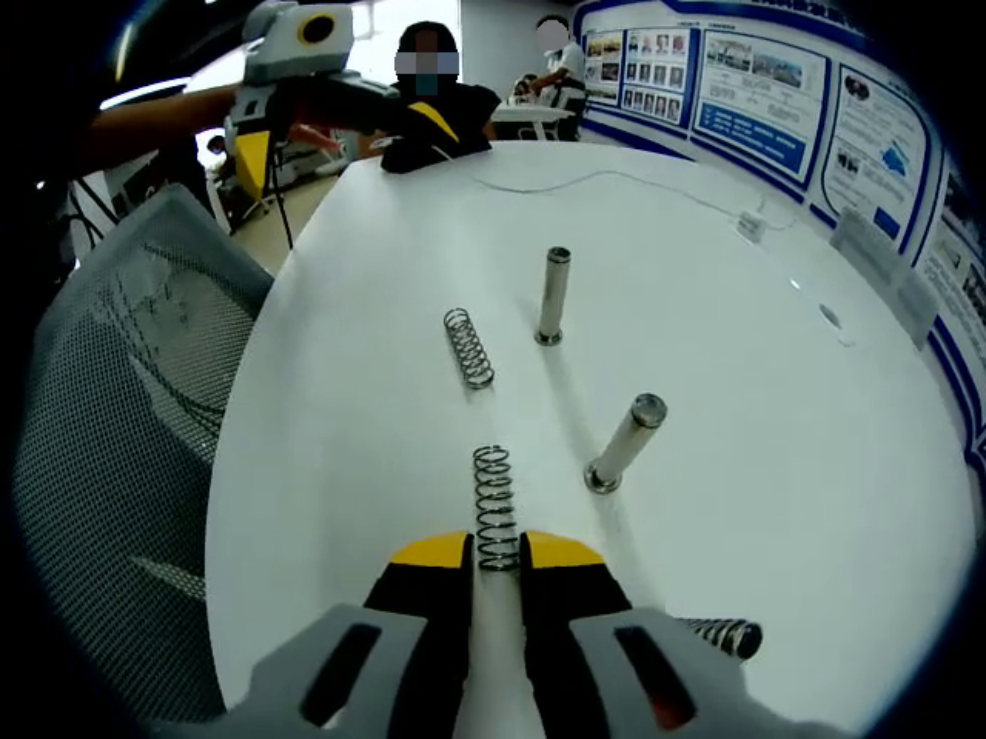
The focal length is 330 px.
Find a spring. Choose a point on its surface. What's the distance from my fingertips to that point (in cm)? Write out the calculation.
Where the fingertips would meet: pixel (508, 528), depth ≈ 12.5 cm
Spring: pixel (493, 499), depth ≈ 13.1 cm
Ahead = object depth - fingertip depth = 13.1 - 12.5 = 0.6 cm
Right of the fingertips ≈ -0.6 cm
Down from the fingertips ≈ -1.1 cm
Distance = sqrt(ahead^2 + right^2 + down^2) = sqrt(0.6^2 + (-0.6)^2 + (-1.1)^2) = 1.4 cm
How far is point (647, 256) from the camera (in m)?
0.262
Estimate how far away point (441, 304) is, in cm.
21.3
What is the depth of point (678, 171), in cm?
54.4
